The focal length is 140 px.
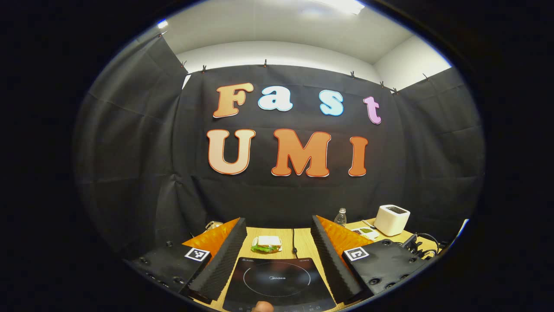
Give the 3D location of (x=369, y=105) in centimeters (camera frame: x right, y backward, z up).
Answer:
(71.4, -80.9, 43.2)

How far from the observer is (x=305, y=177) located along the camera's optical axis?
79.6 centimetres

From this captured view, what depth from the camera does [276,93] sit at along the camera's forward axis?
83.0 centimetres

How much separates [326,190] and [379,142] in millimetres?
564

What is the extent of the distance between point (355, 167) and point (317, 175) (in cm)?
26.9

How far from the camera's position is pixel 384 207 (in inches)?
23.24

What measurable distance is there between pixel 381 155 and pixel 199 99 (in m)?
1.407

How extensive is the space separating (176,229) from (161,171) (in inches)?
17.10

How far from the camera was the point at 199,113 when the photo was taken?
2.739 feet

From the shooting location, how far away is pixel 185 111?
2.581 feet

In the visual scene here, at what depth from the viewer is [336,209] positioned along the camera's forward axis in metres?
0.792

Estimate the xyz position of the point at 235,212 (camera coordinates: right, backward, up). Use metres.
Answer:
(-0.267, -0.818, -0.419)

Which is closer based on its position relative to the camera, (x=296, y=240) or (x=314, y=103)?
(x=296, y=240)

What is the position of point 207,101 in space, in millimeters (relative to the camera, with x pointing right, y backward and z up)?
(-487, -832, 441)

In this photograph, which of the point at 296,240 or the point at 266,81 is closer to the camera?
the point at 296,240

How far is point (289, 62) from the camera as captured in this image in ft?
3.194

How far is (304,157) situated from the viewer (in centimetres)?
80.1

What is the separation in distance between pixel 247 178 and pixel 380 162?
0.933 meters

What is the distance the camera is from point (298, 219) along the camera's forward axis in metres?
0.801

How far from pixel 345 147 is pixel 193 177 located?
103.5 cm
